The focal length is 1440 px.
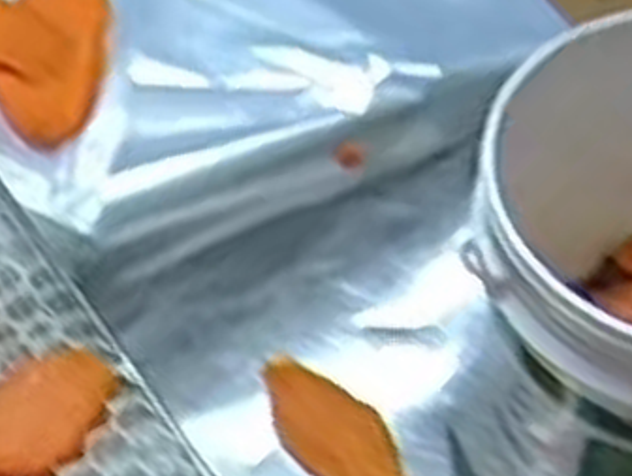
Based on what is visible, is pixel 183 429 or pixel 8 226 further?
pixel 8 226

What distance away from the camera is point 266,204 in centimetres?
81.1

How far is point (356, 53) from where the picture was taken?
862 mm

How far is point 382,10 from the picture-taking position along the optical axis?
0.883 m

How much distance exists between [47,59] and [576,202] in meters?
0.325

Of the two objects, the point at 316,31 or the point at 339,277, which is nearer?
the point at 339,277

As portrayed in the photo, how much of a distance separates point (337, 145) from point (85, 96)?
15.2 centimetres

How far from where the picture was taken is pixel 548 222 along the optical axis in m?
0.768

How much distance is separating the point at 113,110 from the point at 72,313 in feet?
0.511

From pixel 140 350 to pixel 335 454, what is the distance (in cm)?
11.5

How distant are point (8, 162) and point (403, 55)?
23.6 centimetres

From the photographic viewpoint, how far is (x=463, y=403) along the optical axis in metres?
0.725

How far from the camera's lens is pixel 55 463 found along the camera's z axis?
2.272ft

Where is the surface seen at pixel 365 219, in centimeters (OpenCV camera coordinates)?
(2.8, -1.0, 80.4)

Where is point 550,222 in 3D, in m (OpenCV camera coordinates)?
(0.125, -0.008, 0.767)

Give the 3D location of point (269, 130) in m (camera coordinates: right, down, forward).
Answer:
(-0.026, -0.061, 0.828)

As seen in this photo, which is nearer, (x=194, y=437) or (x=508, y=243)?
(x=508, y=243)

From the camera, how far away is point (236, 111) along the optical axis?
0.844m

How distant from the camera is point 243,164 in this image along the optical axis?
32.39 inches

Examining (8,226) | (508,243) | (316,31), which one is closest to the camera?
(508,243)

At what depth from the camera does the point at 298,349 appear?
0.745 meters

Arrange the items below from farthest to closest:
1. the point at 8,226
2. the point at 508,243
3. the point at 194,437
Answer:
the point at 8,226, the point at 194,437, the point at 508,243

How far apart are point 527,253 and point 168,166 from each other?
0.306 meters
